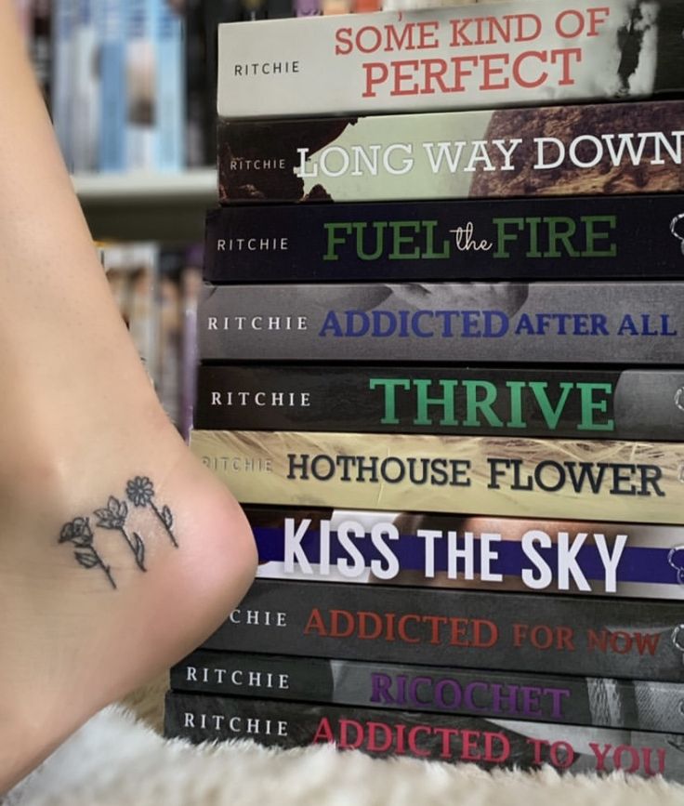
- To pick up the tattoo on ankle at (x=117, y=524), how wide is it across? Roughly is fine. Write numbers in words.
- three centimetres
